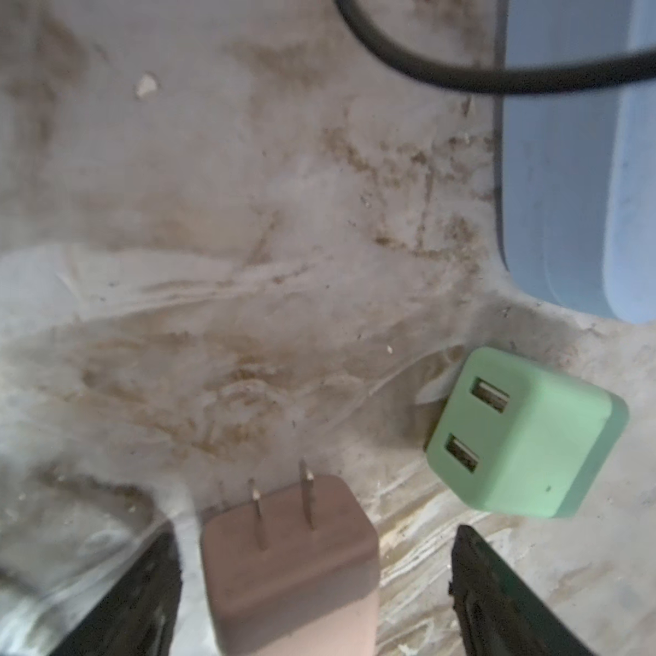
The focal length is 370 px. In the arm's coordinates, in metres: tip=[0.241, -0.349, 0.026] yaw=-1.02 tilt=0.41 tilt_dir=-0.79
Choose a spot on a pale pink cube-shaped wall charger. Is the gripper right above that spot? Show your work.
Pale pink cube-shaped wall charger: pixel (287, 574)
Where the gripper would land: (310, 549)
Gap right in the image ≈ -0.010 m
Gap up in the image ≈ 0.012 m, ignoring height (the point only appears below the landing spot because of the viewpoint)
Image right, in the arm's axes = (cos(yaw), sin(yaw)) = (cos(-1.02), sin(-1.02)) = (0.523, -0.852)
Image up, in the arm's axes = (-sin(yaw), cos(yaw)) = (0.852, 0.523)
Move = gap right × image right + gap up × image up = -0.010 × (0.523, -0.852) + 0.012 × (0.852, 0.523) = (0.005, 0.015) m
Goal = tip + move = (0.241, -0.349) + (0.005, 0.015) = (0.246, -0.334) m
Distance to move = √(0.005² + 0.015²) = 0.016 m
Lined up (within 0.02 m)? 0.016 < 0.02, so yes
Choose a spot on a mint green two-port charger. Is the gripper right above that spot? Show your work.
Mint green two-port charger: pixel (525, 438)
Where the gripper would land: (310, 549)
Gap right in the image ≈ 0.054 m
Gap up in the image ≈ 0.025 m
Image right, in the arm's axes = (cos(yaw), sin(yaw)) = (cos(-1.02), sin(-1.02)) = (0.523, -0.852)
Image up, in the arm's axes = (-sin(yaw), cos(yaw)) = (0.852, 0.523)
Move = gap right × image right + gap up × image up = 0.054 × (0.523, -0.852) + 0.025 × (0.852, 0.523) = (0.050, -0.033) m
Goal = tip + move = (0.241, -0.349) + (0.050, -0.033) = (0.291, -0.382) m
Distance to move = √(0.050² + (-0.033)²) = 0.060 m
Lined up (within 0.02 m)? 0.060 ≥ 0.02, so no
